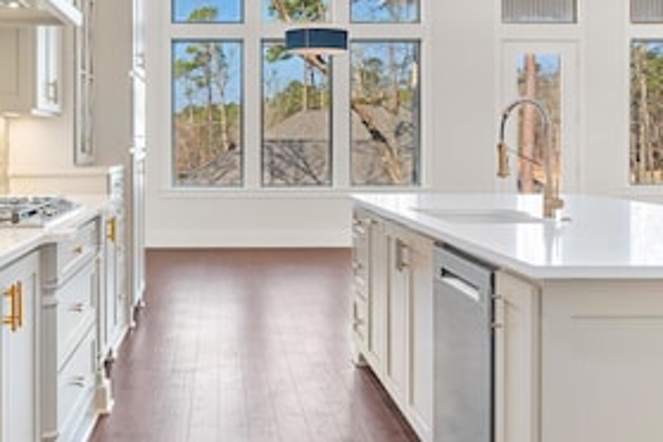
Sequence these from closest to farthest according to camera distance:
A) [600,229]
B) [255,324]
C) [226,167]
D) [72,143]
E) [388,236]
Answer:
[600,229]
[388,236]
[72,143]
[255,324]
[226,167]

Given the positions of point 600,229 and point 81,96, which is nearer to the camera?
point 600,229

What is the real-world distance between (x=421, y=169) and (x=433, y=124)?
1.67 feet

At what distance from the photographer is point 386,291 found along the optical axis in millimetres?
3621

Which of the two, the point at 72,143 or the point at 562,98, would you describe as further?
the point at 562,98

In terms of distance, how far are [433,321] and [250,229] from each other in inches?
245

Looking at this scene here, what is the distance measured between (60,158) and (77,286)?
53.4 inches

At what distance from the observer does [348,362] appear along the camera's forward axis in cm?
445

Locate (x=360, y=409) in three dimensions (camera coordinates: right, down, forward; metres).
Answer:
(0.11, 0.81, 3.70)

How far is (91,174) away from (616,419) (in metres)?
2.94

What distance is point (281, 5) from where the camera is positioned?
28.6 feet

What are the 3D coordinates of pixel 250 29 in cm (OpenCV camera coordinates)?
(-88, -207, 865)

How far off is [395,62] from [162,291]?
13.1 feet

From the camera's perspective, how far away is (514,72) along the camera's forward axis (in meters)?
9.03

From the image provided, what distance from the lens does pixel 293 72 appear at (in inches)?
347

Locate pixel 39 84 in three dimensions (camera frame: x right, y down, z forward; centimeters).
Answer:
(-128, -60, 343)

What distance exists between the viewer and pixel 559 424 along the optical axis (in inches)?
78.0

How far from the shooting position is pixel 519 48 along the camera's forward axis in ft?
29.6

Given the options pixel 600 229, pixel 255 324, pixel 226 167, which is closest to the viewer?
pixel 600 229

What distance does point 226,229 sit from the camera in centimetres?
887

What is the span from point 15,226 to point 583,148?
7620 mm

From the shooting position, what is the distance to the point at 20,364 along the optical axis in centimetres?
227

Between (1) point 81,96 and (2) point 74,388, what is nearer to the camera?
(2) point 74,388
